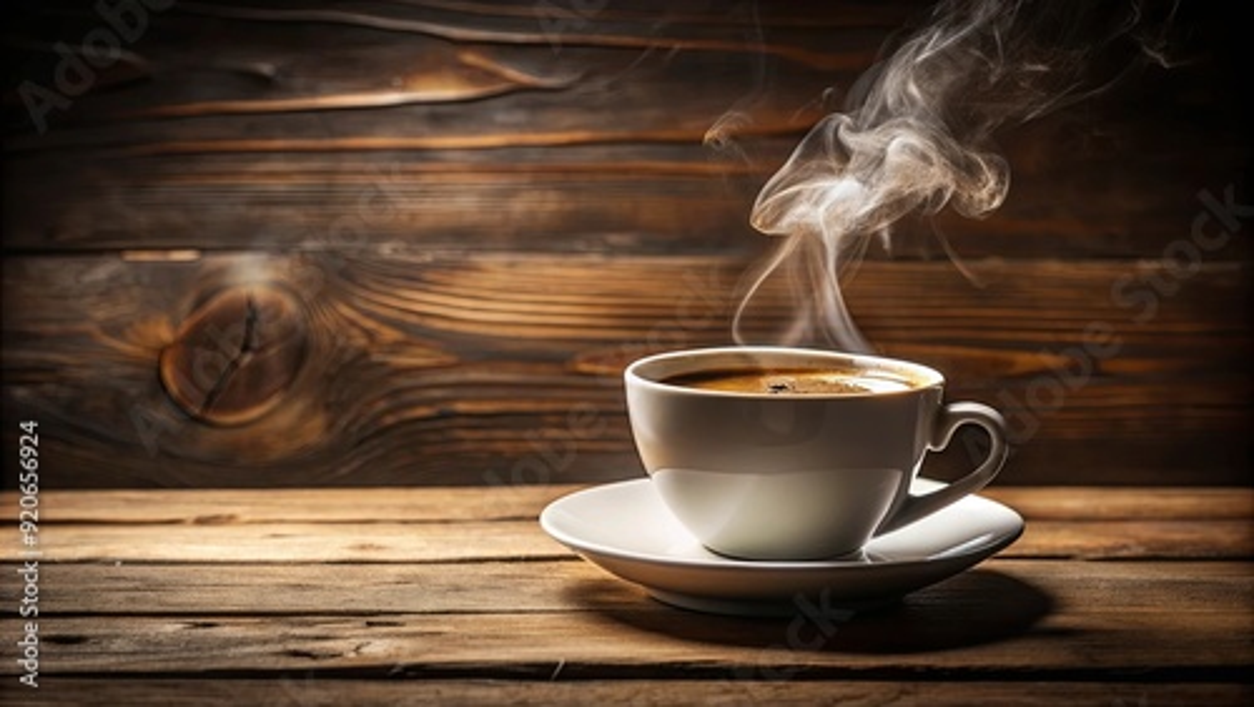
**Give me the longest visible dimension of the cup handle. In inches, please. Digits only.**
2.0

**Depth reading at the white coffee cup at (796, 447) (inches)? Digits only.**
26.0

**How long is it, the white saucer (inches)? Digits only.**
5.5

